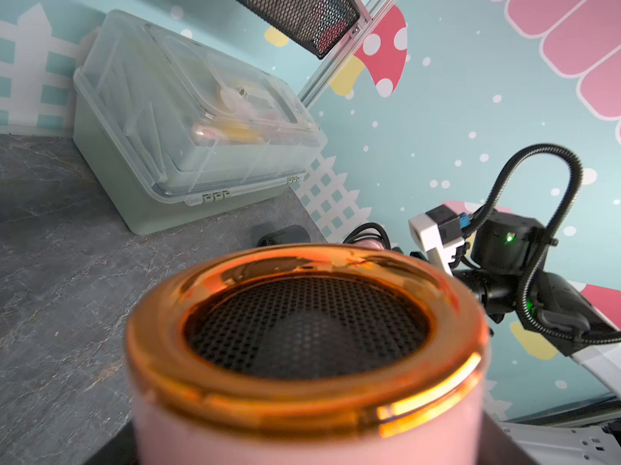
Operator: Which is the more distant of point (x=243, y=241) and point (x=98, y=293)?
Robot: point (x=243, y=241)
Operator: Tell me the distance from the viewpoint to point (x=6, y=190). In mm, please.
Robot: 315 mm
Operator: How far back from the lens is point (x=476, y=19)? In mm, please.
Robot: 567 mm
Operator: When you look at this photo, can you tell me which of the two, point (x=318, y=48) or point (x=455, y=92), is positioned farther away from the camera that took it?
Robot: point (x=455, y=92)
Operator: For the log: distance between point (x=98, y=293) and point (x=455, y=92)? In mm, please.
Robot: 775 mm
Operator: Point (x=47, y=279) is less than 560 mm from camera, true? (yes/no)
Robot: yes
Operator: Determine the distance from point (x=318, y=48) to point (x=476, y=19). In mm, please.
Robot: 432 mm
